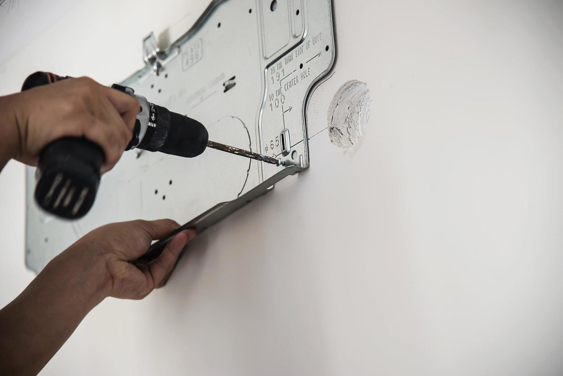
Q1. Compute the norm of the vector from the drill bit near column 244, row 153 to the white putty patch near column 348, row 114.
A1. 0.105 m

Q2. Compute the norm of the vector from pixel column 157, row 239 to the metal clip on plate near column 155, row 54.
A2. 0.236 m

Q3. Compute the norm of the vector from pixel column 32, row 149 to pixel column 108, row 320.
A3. 0.380 m

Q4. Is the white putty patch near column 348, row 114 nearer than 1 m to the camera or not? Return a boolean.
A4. true

